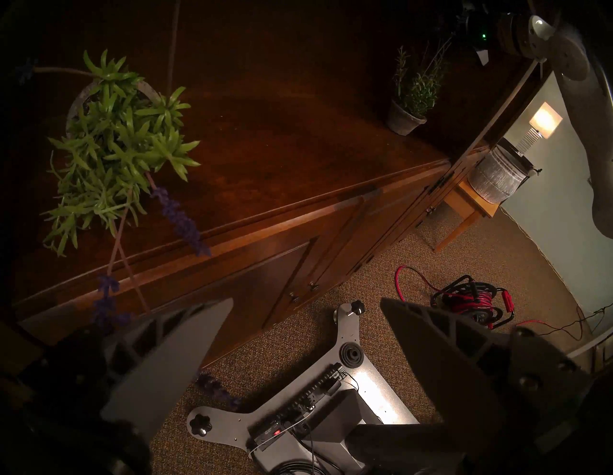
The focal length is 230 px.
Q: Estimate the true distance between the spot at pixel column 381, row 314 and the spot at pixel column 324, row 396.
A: Approximately 21.1 inches.
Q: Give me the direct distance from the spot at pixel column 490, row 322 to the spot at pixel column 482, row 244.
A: Approximately 41.4 inches.
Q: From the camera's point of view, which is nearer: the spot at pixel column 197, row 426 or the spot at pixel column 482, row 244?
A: The spot at pixel column 197, row 426.
